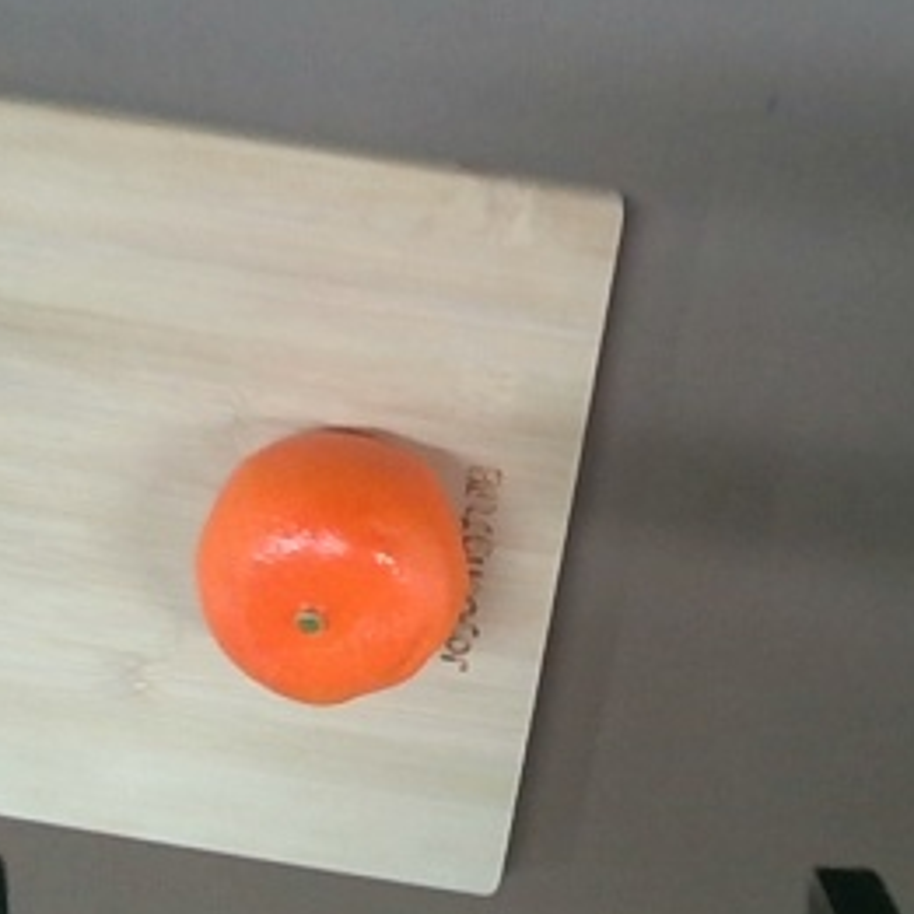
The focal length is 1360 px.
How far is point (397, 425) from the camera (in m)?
0.402
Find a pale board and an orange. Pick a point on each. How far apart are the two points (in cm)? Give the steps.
Pale board: at (12, 327), depth ≈ 39.7 cm
Orange: at (330, 569), depth ≈ 35.8 cm
Offset across the image ≈ 11.9 cm
Depth offset = 39.7 − 35.8 = 3.9 cm
Distance = √(offset across the image² + depth offset²) = √(11.9² + 3.9²) = 12.5 cm
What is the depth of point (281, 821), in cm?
45.4
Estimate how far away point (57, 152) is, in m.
0.379
